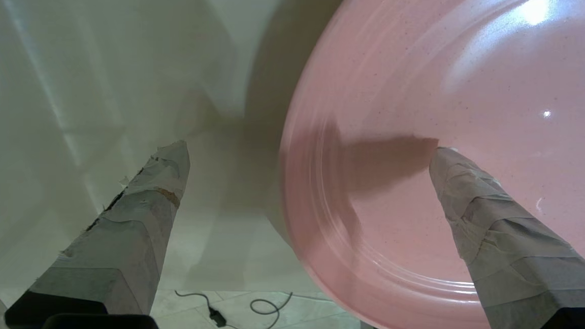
**closer to camera: the spot at pixel (441, 245) or the plate at (466, 79)?
1) the plate at (466, 79) 2) the spot at pixel (441, 245)**
1) the plate at (466, 79)

**The spot at pixel (212, 26) — depth?
1) 94.2 centimeters 2) 23.0 centimeters 3) 11.4 centimeters 4) 46.5 centimeters**
3) 11.4 centimeters

**Between the spot at pixel (170, 85) and the plate at (466, 79), what's the distance?
1) 1.1 centimeters 2) 5.2 centimeters 3) 11.0 centimeters 4) 2.4 centimeters**
3) 11.0 centimeters

**Calculate the distance from the spot at pixel (52, 169) to the bare counter at (86, 90).
1) 4.7 centimeters 2) 2.4 centimeters 3) 1.2 centimeters**
1) 4.7 centimeters

**Report the point-to-point distance between the spot at pixel (212, 26) and the spot at pixel (441, 245).
1) 61.2 centimeters 2) 14.1 centimeters 3) 29.4 centimeters**
2) 14.1 centimeters

**how much further is the spot at pixel (52, 169) than the spot at pixel (170, 85) from the cam
1) 1.1 centimeters 2) 2.2 centimeters**
2) 2.2 centimeters

**Which is closer to the camera if you compare the spot at pixel (115, 44) and the spot at pixel (231, 178)?
1) the spot at pixel (231, 178) 2) the spot at pixel (115, 44)**
2) the spot at pixel (115, 44)

**From where the camera sits, does the spot at pixel (553, 225) lie nearer than the bare counter at (86, 90)?
1) Yes 2) No**
2) No

